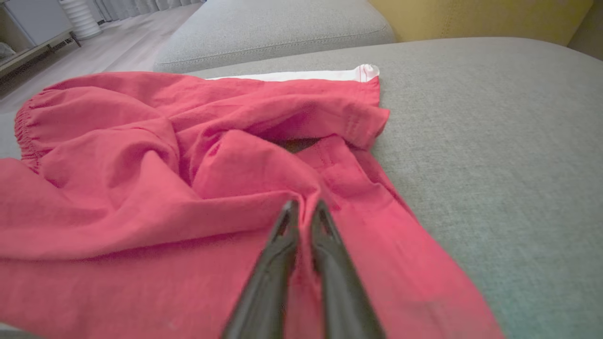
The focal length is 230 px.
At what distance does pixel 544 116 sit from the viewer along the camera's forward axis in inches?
6.62

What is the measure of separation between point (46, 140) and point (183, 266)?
6.21 inches

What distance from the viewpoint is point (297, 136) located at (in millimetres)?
136

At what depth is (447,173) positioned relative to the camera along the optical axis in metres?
0.139

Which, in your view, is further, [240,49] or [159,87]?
[240,49]

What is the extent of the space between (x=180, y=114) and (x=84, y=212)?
0.080 metres

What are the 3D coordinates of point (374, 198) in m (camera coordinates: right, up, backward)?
(0.038, -0.005, -0.120)

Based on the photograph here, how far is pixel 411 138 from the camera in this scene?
0.527 ft

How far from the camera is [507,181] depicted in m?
0.133

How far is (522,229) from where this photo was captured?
11.5cm

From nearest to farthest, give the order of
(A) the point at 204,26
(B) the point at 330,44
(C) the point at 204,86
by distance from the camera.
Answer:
(C) the point at 204,86 < (B) the point at 330,44 < (A) the point at 204,26

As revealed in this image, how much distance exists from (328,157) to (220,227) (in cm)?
6.7

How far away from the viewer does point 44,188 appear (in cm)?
12.6

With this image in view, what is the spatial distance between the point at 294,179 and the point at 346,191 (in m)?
0.031

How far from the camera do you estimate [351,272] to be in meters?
0.068

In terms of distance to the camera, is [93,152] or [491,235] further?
[93,152]

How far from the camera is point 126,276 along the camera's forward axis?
101 mm

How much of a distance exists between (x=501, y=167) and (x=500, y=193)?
0.072 feet

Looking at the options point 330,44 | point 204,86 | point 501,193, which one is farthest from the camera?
point 330,44

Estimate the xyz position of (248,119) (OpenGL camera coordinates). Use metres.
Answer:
(-0.028, 0.036, -0.122)

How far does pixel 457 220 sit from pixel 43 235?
21.2cm

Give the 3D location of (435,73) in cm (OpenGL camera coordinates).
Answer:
(13.0, 11.3, -22.3)
